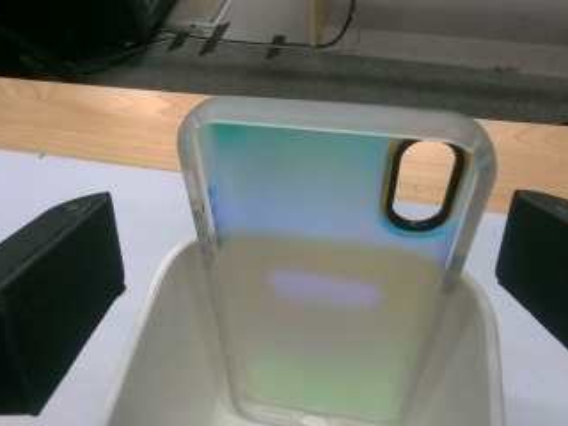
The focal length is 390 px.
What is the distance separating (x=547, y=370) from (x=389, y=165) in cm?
15.6

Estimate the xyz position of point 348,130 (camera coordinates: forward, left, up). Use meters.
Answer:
(0.087, -0.015, 0.019)

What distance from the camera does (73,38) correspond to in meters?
1.293

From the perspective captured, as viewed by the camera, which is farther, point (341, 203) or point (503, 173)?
point (503, 173)

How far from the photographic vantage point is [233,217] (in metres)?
0.111

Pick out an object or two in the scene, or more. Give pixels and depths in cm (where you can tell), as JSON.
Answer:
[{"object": "phone case", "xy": [332, 267], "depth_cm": 11.7}, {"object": "white bin", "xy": [487, 354]}]

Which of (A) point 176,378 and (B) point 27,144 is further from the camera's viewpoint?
(B) point 27,144

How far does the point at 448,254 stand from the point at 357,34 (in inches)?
59.10

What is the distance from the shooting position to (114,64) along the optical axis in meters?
1.432

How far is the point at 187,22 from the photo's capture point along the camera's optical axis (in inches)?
61.76

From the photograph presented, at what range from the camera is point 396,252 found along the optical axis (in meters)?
0.109

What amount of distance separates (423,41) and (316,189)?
1.499 metres

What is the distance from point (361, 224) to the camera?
0.106m

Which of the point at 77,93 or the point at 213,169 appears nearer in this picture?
the point at 213,169

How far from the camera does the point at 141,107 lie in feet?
1.106

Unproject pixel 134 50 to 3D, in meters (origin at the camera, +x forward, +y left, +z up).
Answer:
(1.451, 0.568, 0.616)

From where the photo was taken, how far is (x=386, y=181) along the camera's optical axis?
97mm

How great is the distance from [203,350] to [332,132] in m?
0.103
